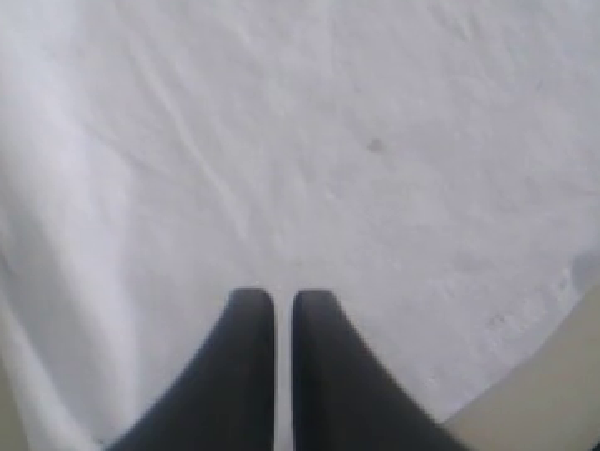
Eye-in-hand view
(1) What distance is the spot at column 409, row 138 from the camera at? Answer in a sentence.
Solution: From the lens, the spot at column 409, row 138 is about 27.3cm away.
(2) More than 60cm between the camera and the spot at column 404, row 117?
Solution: no
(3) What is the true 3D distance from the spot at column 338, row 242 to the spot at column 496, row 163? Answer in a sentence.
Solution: As the crow flies, the spot at column 338, row 242 to the spot at column 496, row 163 is 6.2cm.
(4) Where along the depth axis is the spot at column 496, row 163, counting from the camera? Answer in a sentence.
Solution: The spot at column 496, row 163 lies at roughly 28.0cm from the camera.
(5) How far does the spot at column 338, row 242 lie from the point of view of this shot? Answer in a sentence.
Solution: From the viewpoint of this photo, the spot at column 338, row 242 is 26.6cm away.
